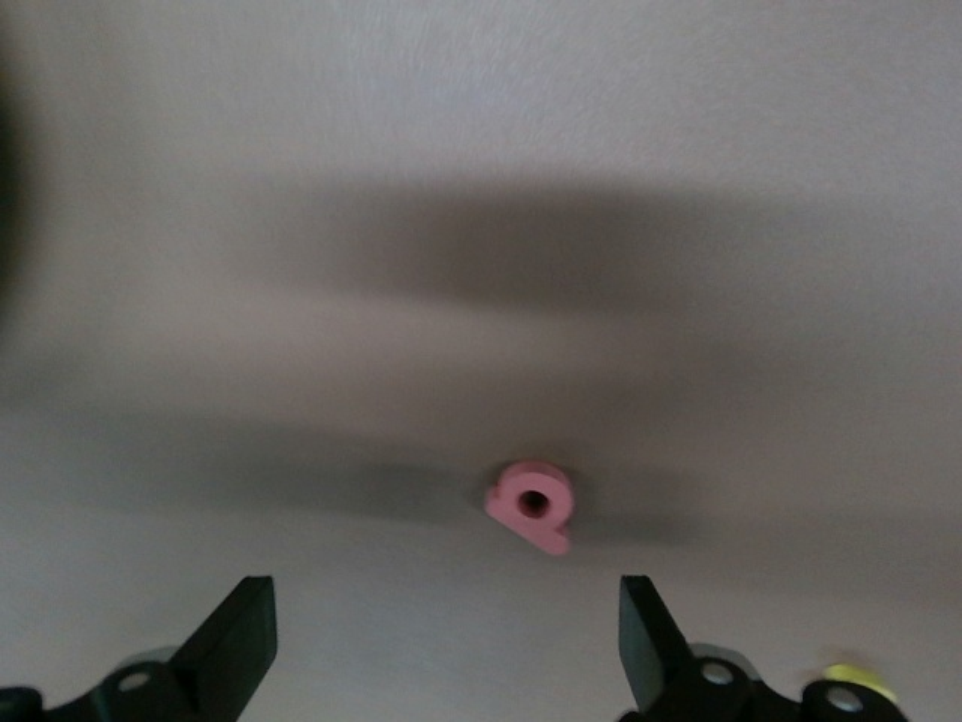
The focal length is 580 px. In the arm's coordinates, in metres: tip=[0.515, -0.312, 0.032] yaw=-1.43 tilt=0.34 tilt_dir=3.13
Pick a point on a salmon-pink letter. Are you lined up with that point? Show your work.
Salmon-pink letter: pixel (531, 507)
Where the gripper would land: (460, 503)
Offset right in the image ≈ 0.023 m
Offset up in the image ≈ 0.000 m
Image right, in the arm's axes = (cos(yaw), sin(yaw)) = (cos(-1.43), sin(-1.43)) = (0.140, -0.990)
Image up, in the arm's axes = (-sin(yaw), cos(yaw)) = (0.990, 0.140)
Move = offset right × image right + offset up × image up = 0.023 × (0.140, -0.990) + 0.000 × (0.990, 0.140) = (0.003, -0.023) m
Target = tip + move = (0.515, -0.312) + (0.003, -0.023) = (0.518, -0.335) m
Distance to move = √(0.003² + (-0.023)²) = 0.023 m
Lined up (within 0.02 m)? 0.023 ≥ 0.02, so no
